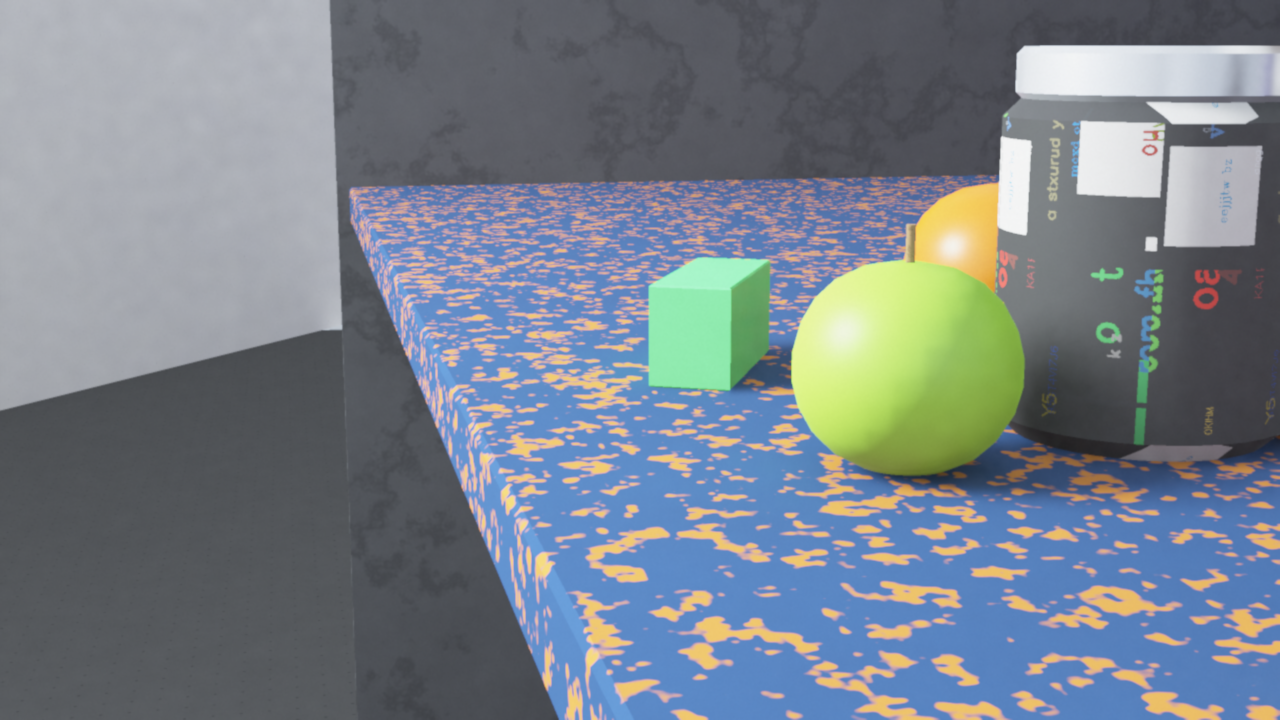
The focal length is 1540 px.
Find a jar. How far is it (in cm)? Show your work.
Position in the image: (1144, 248)
Opposite edges: (1137, 46), (1137, 459)
Apparent size = 459 − 46 = 413 px
Actual size ≈ 11.2 cm
Depth = focal length × actual size ÷ apparent size = 1540 × 11.2 ÷ 413 = 41.8 cm
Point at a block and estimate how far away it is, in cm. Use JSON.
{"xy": [708, 323], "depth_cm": 51.4}
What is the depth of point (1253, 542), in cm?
35.8
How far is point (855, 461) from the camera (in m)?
0.41
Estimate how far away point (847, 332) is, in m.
0.39
